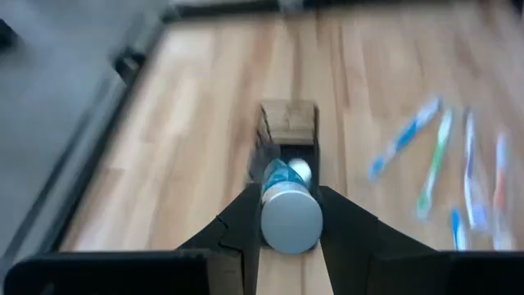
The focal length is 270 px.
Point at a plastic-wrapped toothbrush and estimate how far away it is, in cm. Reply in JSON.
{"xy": [476, 207], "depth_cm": 32.9}
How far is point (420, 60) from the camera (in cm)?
43.3
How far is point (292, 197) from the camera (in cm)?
8.4
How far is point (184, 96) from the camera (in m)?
0.462
